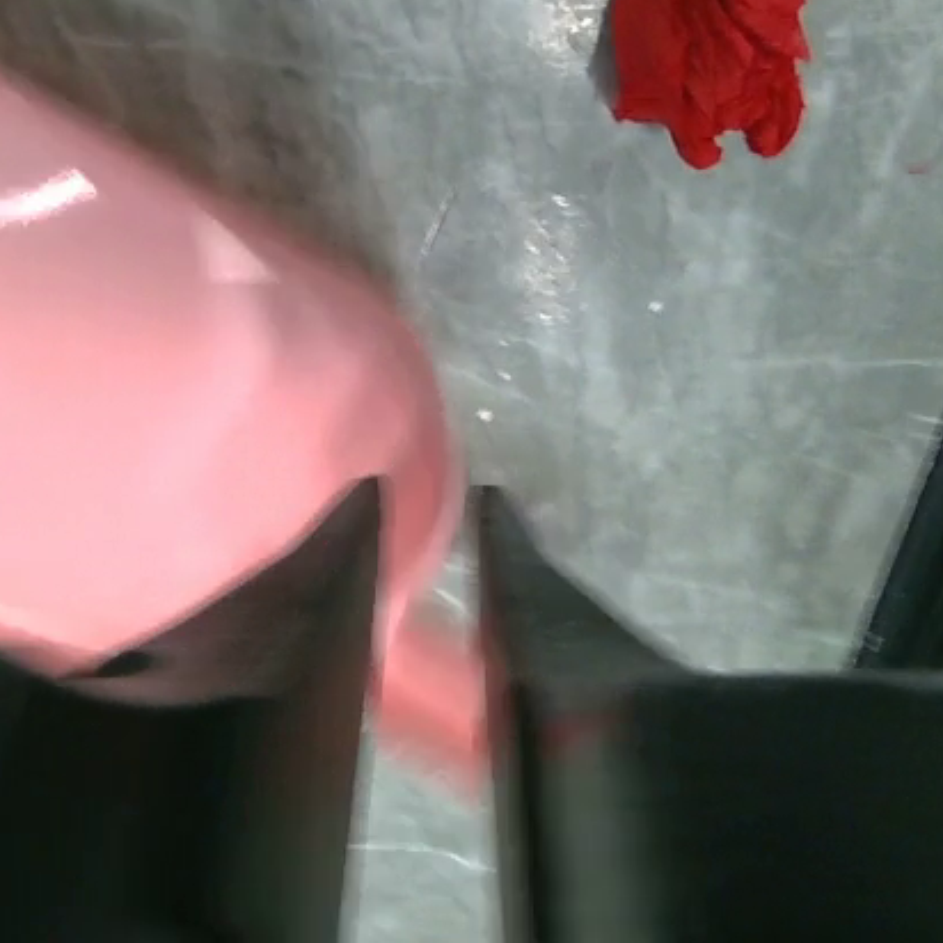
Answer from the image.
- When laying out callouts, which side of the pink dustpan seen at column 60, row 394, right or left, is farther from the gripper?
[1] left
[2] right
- [1]
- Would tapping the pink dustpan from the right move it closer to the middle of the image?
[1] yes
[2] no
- [2]
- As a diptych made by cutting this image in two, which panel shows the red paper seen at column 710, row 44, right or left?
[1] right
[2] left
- [1]
